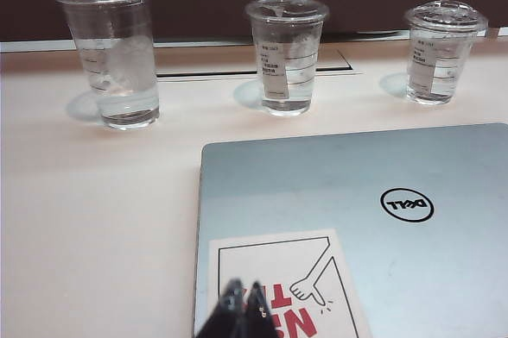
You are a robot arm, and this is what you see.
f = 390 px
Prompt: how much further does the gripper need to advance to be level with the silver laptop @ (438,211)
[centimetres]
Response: Approximately 18.2 cm.

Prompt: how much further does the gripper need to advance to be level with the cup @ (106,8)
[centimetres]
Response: Approximately 32.3 cm.

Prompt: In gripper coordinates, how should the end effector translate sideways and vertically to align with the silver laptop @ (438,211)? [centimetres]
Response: You'd move 13.0 cm to the right and 12.3 cm down.

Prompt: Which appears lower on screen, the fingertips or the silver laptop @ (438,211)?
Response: In the image, the fingertips appear lower than the silver laptop @ (438,211).

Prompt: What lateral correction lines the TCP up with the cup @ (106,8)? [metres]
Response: My estimate is 0.162 m to the left.

